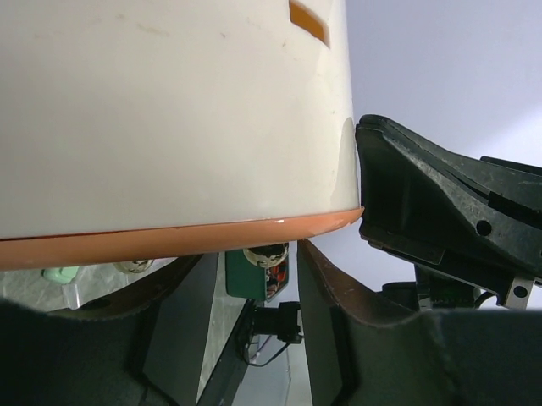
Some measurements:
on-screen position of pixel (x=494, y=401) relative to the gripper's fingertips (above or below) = Below
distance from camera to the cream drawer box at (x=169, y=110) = 3 inches
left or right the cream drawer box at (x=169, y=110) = Left
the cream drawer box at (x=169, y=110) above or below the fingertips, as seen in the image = Above
